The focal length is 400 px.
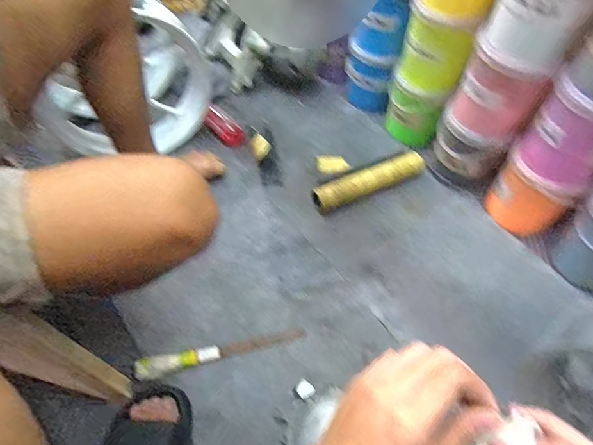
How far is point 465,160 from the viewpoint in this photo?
889 millimetres

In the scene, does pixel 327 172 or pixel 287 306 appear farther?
pixel 327 172

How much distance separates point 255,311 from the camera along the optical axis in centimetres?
76.8

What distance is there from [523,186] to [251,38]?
0.771 metres

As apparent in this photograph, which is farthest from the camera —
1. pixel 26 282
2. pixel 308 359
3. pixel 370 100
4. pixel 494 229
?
pixel 370 100

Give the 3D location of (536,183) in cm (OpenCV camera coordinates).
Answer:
(47.8, -7.9, 80.0)

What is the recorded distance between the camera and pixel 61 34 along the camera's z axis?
545 millimetres

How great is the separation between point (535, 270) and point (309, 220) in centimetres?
48.3

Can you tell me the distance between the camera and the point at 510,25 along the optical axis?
69.6cm

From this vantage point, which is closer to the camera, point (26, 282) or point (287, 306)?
point (26, 282)

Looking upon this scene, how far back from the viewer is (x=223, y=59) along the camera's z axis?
1.118 m

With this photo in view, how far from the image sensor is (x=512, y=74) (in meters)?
0.730

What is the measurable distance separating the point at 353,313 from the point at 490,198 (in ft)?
1.388

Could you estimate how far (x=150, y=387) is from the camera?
0.667 m

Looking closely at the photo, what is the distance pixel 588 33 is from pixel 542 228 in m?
0.384

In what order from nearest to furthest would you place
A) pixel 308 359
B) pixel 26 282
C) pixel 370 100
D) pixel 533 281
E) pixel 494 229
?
pixel 26 282 < pixel 308 359 < pixel 533 281 < pixel 494 229 < pixel 370 100

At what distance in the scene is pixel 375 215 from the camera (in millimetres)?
892

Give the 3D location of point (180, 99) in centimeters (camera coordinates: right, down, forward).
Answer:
(-29.3, -31.1, 101.8)

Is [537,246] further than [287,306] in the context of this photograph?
Yes

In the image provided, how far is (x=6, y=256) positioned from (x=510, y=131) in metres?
0.847

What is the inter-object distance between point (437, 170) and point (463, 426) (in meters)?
0.819

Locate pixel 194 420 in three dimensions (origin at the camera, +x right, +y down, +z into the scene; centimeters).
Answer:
(-16.2, 31.6, 64.2)

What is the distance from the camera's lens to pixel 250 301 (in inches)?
30.66
